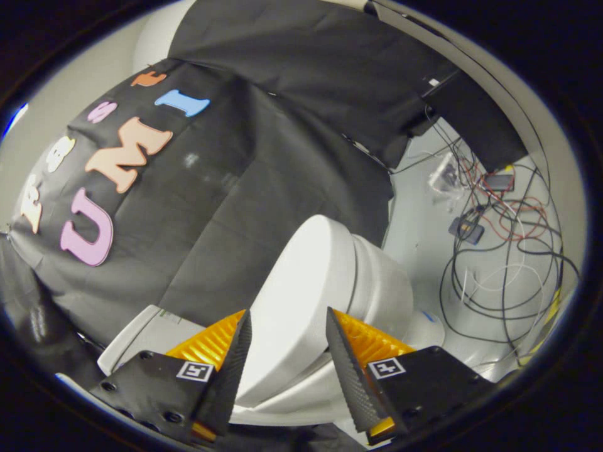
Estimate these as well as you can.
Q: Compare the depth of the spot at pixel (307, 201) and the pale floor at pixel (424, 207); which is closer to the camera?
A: The pale floor at pixel (424, 207).
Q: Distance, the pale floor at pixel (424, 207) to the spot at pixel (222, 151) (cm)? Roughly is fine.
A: 73 centimetres.
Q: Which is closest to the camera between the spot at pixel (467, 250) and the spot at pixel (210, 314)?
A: The spot at pixel (467, 250).
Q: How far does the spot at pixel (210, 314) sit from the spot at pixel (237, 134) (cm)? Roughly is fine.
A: 76 centimetres.
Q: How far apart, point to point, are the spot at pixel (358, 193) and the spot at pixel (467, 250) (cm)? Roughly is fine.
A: 54 centimetres.
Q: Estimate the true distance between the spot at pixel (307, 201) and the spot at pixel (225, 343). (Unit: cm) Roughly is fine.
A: 71 centimetres.
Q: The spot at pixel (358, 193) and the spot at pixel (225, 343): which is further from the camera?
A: The spot at pixel (358, 193).
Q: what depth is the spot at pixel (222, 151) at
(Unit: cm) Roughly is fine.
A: 67 centimetres.
